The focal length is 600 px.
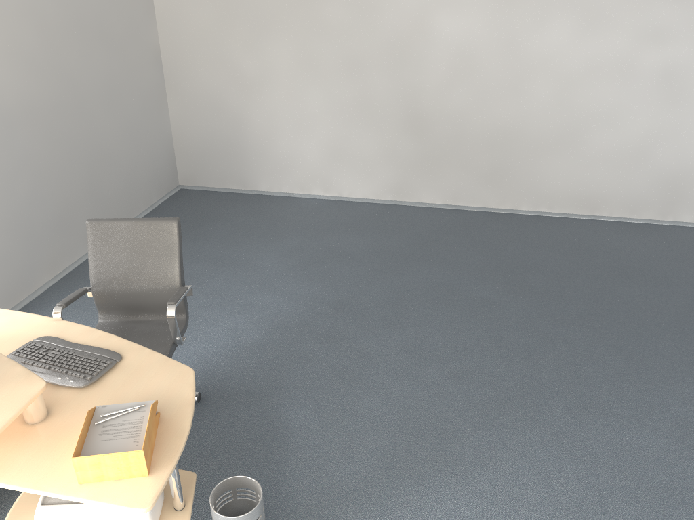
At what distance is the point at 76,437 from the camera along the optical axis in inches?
85.6

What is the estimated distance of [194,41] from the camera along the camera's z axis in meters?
5.86

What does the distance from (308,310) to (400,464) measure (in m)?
1.57

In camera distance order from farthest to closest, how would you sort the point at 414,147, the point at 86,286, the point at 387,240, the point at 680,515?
the point at 414,147 → the point at 387,240 → the point at 86,286 → the point at 680,515

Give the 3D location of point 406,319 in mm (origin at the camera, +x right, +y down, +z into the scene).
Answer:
(421, 416, 4217)

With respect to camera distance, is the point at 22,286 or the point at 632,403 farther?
the point at 22,286

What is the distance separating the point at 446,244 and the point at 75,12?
355cm

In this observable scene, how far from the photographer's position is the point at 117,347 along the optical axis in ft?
8.79

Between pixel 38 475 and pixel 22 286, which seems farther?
pixel 22 286

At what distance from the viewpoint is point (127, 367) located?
2.54m

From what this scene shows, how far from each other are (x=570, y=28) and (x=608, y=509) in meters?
3.97

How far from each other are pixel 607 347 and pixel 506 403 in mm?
953

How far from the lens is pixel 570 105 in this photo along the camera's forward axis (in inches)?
212

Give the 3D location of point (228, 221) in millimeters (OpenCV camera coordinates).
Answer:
(-1138, -375, 5783)

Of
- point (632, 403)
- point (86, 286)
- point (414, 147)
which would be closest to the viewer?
point (632, 403)

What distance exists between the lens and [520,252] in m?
5.14

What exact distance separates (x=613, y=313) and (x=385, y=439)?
6.86 feet

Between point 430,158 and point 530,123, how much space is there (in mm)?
979

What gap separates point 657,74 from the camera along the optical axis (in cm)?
513

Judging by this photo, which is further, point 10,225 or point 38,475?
point 10,225

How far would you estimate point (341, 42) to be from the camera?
18.3ft

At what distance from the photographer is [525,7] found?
512 centimetres

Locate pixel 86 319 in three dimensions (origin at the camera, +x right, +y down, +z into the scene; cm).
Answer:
(-184, 42, 424)
